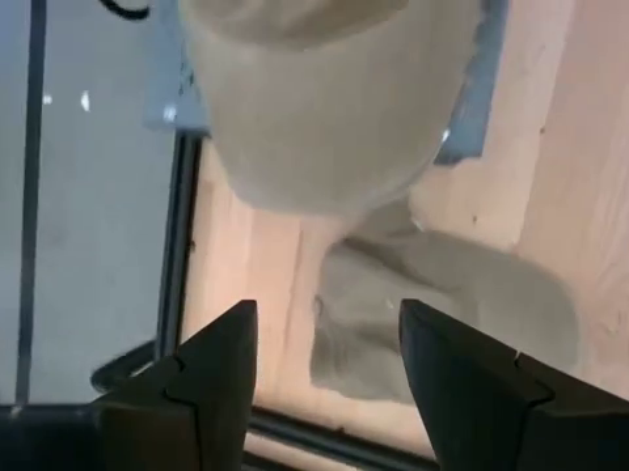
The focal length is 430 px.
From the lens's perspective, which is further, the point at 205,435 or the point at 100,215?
the point at 100,215

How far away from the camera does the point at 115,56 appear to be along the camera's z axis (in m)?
1.339

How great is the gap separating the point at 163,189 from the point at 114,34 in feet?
1.720

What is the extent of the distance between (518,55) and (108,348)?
1540 millimetres

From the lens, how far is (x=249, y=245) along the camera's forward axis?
1.397 feet

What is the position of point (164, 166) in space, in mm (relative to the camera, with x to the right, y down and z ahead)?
(-486, -221, 1340)

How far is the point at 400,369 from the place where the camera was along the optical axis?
0.353 metres

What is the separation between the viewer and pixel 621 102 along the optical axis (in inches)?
13.51

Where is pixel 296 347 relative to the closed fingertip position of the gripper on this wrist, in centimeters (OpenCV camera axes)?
(-2.2, 9.4, 32.0)

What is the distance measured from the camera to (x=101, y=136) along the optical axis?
1385 millimetres

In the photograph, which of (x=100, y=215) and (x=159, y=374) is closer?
(x=159, y=374)

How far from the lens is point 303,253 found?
41.5 cm

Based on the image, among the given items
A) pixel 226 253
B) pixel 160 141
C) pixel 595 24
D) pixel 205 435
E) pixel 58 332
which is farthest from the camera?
pixel 58 332

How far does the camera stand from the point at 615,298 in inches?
14.22

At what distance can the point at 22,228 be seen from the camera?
1.513 metres

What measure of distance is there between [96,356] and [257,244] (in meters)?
1.366

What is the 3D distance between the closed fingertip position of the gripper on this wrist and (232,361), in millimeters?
37

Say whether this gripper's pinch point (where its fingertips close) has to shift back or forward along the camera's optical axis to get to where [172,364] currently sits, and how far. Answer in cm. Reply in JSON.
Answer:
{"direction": "back", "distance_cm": 4.1}

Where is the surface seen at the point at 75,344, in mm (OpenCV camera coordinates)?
(-890, 407, 1507)

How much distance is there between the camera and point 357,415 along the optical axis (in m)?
0.425

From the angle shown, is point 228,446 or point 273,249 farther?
point 273,249

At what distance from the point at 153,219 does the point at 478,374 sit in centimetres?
141.8

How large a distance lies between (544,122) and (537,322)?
16.2 centimetres

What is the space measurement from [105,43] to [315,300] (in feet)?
4.435

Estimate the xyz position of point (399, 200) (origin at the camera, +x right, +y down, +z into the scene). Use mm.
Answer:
(75, -31, 388)

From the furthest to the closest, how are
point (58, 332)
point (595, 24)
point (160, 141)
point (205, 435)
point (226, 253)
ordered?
point (58, 332) → point (160, 141) → point (226, 253) → point (595, 24) → point (205, 435)

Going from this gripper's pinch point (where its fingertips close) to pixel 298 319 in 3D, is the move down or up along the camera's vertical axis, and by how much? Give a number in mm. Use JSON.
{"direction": "down", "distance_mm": 65}
